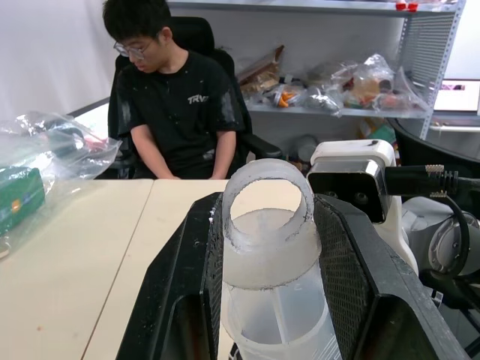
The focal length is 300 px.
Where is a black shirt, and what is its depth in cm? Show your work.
Position in the image: (185, 105)
Edge pixels: (120, 131), (238, 105)
Apparent size = √((238 - 120)² + (131 - 105)²) = 121 px
True size ≈ 43.5 cm
Distance from the camera = focal length · true size / apparent size = 300 · 43.5 / 121 = 107.9 cm
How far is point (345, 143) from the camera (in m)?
0.176
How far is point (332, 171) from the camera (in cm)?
16.9
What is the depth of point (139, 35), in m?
0.861
